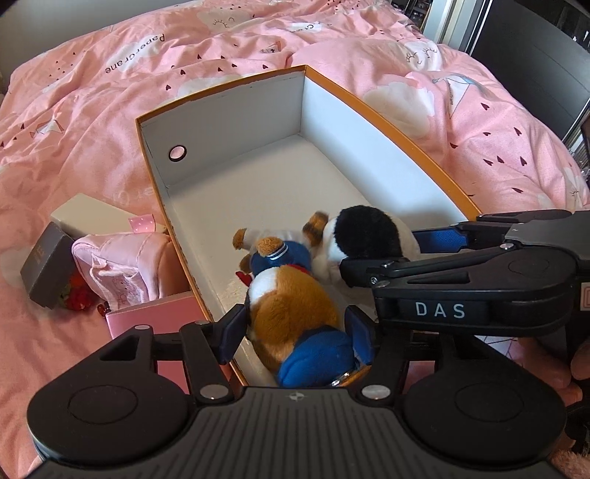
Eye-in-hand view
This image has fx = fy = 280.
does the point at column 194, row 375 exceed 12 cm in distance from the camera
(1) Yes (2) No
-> 2
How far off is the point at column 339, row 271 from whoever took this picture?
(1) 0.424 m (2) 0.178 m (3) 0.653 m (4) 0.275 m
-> 2
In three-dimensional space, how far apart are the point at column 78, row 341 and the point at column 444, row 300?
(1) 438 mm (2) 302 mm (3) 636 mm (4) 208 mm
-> 2
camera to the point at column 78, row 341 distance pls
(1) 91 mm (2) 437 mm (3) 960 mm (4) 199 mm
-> 4
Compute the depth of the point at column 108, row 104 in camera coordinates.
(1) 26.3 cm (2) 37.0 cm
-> 2
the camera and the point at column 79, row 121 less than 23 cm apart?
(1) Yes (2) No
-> 2
